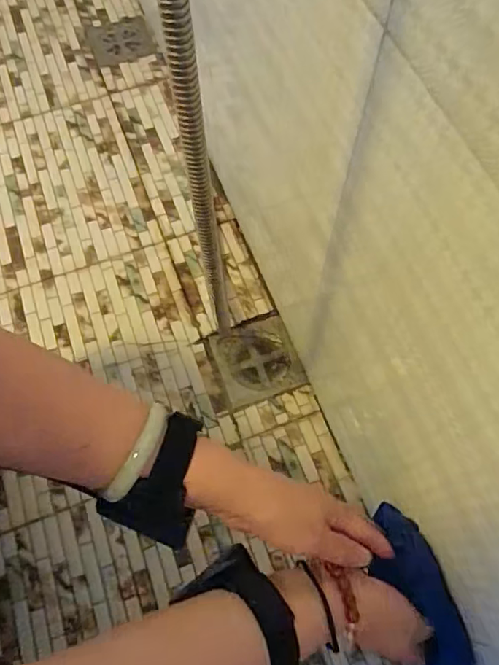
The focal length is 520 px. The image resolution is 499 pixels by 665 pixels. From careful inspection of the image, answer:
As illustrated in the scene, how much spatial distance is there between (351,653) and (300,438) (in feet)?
0.72

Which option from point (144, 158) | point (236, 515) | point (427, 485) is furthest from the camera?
point (144, 158)

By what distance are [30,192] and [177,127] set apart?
0.24 meters

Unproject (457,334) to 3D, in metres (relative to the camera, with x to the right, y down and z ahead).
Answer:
(0.107, 0.001, 0.268)

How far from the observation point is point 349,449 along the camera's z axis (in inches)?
23.60

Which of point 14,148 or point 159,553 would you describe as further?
point 14,148

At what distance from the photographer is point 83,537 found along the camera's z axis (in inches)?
21.90

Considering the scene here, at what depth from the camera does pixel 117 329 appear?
66.1 cm

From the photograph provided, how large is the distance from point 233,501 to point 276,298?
39.3 centimetres

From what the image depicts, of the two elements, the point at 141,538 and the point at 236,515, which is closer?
the point at 236,515

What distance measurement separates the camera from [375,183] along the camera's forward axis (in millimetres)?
305

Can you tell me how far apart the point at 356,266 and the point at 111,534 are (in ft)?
1.28

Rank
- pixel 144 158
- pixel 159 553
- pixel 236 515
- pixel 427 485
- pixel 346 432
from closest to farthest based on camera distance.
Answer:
pixel 236 515, pixel 427 485, pixel 159 553, pixel 346 432, pixel 144 158

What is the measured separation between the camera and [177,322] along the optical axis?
2.194 feet

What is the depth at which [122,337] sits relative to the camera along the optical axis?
2.156 ft

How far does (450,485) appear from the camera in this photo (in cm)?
34.5

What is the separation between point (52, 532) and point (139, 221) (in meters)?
0.42

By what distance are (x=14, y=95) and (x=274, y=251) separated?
0.49 meters

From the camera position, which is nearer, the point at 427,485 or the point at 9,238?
the point at 427,485

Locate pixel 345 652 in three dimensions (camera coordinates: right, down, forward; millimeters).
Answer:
(96, 321, 521)

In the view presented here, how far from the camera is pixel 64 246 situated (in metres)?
0.71

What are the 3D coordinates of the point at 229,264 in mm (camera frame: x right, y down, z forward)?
(-27, -93, 708)

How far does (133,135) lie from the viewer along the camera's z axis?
2.621 feet
